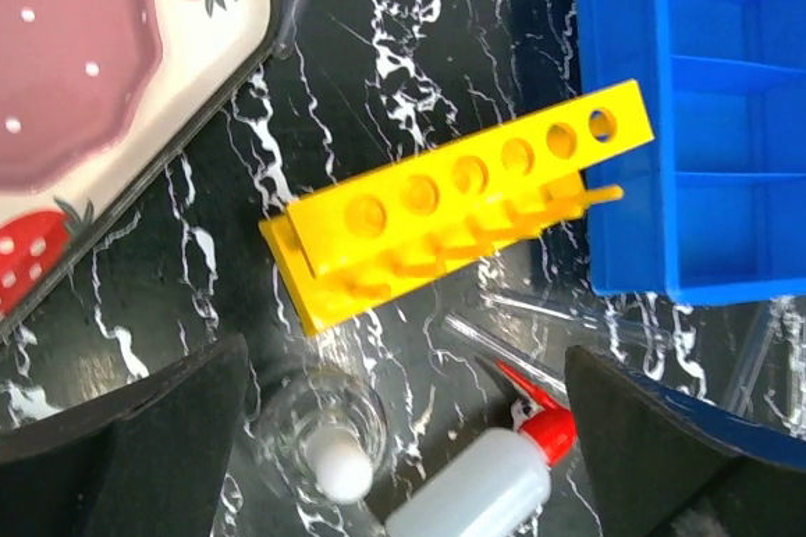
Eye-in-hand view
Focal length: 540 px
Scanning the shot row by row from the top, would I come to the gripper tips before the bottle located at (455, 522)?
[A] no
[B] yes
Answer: [B]
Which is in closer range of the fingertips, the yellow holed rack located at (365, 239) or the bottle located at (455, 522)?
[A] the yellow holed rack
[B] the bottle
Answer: [A]
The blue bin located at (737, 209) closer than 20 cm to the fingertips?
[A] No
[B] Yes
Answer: [A]
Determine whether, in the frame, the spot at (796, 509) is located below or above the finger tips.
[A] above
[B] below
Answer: [B]
